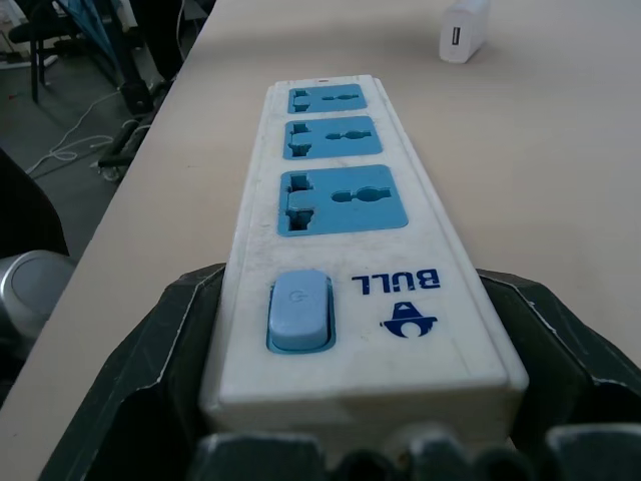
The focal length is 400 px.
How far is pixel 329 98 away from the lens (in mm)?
165

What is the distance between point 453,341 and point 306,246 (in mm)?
37

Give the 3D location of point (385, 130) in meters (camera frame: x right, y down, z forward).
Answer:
(0.024, -0.038, 0.136)

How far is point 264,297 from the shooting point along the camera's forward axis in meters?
0.08

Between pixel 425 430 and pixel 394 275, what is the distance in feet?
0.09

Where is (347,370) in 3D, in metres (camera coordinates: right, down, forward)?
(0.005, 0.021, 0.064)

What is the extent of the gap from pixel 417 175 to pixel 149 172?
149 millimetres

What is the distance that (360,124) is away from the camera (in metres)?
0.14

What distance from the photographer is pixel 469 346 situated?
6.5cm

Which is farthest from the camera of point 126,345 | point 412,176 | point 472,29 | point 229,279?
point 472,29

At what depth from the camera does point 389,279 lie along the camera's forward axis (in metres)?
0.08

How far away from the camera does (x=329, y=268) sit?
82 millimetres

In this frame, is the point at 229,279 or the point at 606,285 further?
the point at 606,285

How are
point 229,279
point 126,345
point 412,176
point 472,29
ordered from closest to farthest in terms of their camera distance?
point 126,345 < point 229,279 < point 412,176 < point 472,29

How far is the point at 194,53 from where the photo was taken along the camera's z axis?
34.4 cm

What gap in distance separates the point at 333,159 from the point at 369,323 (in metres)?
0.06

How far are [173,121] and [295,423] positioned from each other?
0.23m

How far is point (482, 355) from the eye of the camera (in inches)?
2.52

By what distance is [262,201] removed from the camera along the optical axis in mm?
104

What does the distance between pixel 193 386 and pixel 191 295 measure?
16 millimetres

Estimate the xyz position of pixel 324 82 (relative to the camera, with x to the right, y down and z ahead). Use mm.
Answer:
(4, -72, 179)

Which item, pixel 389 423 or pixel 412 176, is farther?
pixel 412 176

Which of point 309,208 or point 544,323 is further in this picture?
point 309,208
